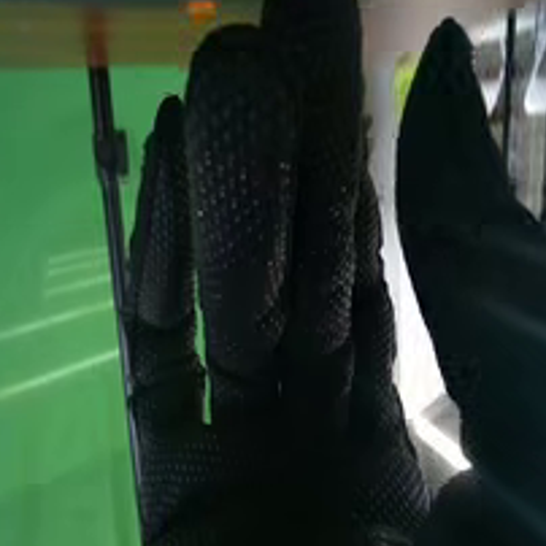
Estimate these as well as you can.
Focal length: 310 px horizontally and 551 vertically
When the surface at <104, 306> and the surface at <9, 177> are compared by camera distance, the farther is the surface at <104, 306>.
When the surface at <44, 233> and the surface at <114, 487> are compared by camera distance, the farther is the surface at <114, 487>.
When the surface at <98, 320> and the surface at <71, 60> are compared by camera distance, the farther is the surface at <98, 320>.
